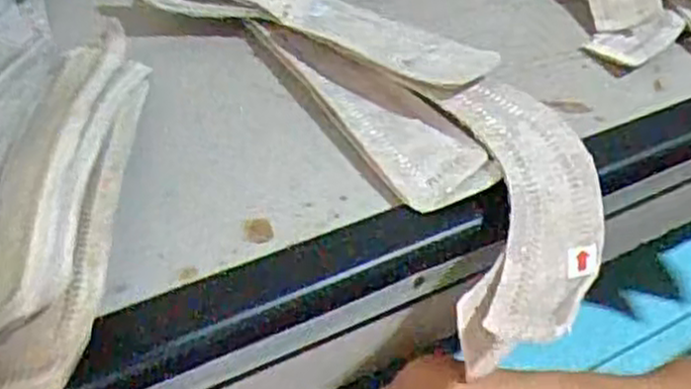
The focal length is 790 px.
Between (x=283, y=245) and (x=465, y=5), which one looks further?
(x=465, y=5)

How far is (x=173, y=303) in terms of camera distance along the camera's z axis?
199 mm

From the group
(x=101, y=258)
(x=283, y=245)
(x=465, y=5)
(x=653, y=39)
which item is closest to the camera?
(x=101, y=258)

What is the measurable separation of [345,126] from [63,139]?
0.087m

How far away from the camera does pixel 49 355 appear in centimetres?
16.8

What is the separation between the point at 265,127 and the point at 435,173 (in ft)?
0.202

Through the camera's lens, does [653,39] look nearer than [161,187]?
No

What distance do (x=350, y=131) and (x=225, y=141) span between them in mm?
40

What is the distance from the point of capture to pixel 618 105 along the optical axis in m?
0.278

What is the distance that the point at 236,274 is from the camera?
8.20 inches

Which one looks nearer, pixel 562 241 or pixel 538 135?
pixel 562 241

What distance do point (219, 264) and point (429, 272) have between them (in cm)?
5.8

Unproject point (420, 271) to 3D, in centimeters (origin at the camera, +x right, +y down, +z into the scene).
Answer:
(2.1, 2.2, 22.1)

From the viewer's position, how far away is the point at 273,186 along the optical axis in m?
0.235

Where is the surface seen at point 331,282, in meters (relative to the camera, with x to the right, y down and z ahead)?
(-0.004, 0.023, 0.209)

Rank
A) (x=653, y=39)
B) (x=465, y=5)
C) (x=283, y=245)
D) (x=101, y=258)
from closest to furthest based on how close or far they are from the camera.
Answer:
(x=101, y=258) < (x=283, y=245) < (x=653, y=39) < (x=465, y=5)

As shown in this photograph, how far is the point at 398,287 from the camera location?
219 millimetres

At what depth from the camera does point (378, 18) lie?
0.294 metres

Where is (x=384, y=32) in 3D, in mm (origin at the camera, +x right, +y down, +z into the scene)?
(14, -58, 281)

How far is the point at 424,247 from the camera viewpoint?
0.718 feet

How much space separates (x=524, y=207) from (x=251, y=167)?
0.082 m

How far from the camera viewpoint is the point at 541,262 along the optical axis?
20.4 cm
